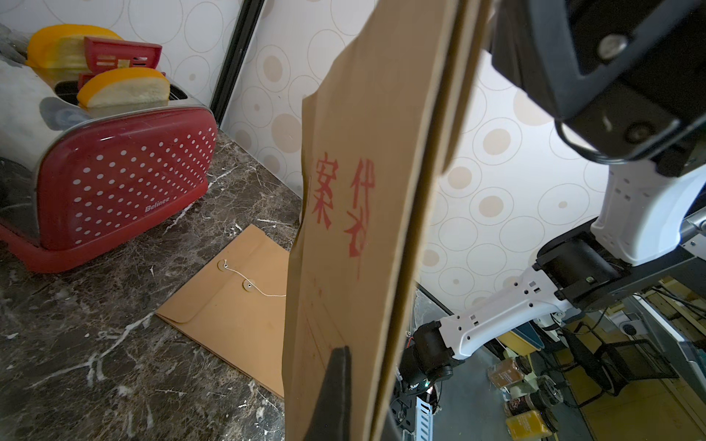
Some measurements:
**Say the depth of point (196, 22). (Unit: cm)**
53.4 cm

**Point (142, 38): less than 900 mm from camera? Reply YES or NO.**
YES

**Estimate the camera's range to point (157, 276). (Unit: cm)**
37.7 cm

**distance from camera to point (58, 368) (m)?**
0.264 m

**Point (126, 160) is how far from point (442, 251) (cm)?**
72.8 cm

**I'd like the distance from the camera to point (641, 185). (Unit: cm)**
21.7 cm

